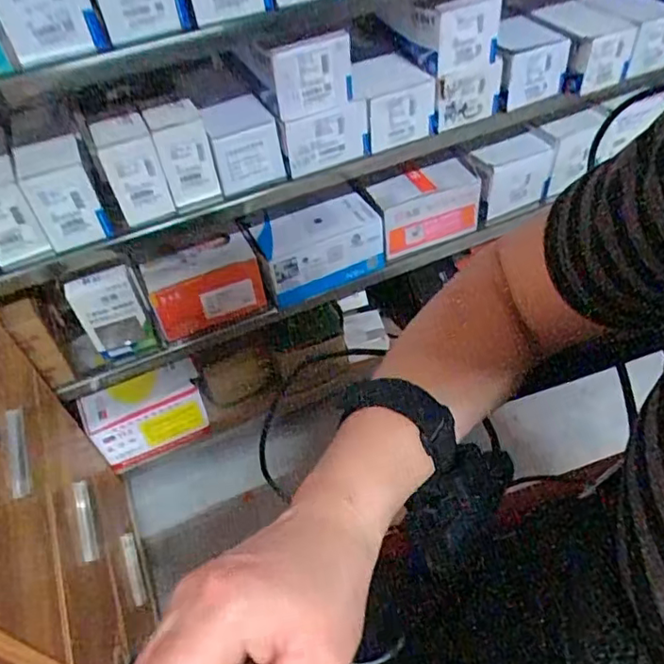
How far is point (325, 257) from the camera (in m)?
0.876
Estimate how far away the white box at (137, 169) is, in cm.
73.2
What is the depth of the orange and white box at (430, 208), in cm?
97.0
